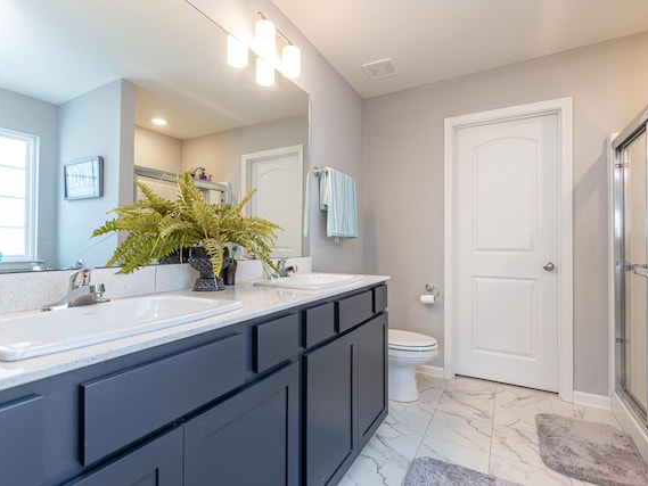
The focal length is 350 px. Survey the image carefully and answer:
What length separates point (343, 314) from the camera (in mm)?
1410

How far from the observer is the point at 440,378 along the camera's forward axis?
262 centimetres

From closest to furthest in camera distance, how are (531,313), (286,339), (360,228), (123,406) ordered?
1. (123,406)
2. (286,339)
3. (531,313)
4. (360,228)

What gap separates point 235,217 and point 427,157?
6.12 feet

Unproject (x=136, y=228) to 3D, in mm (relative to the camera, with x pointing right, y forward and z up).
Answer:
(-610, 1124, 48)

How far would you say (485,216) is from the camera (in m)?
2.56

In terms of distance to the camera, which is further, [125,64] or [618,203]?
[618,203]

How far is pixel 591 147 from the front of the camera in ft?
7.22

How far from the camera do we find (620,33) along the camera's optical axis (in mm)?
2095

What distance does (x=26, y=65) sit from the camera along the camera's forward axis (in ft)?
3.16

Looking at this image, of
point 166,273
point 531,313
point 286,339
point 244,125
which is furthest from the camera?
point 531,313

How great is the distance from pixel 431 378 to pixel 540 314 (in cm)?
90

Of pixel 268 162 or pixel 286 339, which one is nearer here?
pixel 286 339

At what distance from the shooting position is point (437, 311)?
8.72ft

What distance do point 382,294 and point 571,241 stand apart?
139 centimetres

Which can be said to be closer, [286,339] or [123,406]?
[123,406]

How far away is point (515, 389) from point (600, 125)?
6.00 ft

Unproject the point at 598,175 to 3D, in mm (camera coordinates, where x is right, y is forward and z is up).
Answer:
(1735, 2185, 425)

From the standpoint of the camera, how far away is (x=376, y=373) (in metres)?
1.72

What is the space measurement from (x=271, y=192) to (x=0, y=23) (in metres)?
1.19

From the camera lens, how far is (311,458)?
46.2 inches

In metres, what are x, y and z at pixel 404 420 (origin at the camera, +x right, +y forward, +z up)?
(0.47, 2.00, -1.03)

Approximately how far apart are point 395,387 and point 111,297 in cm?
179
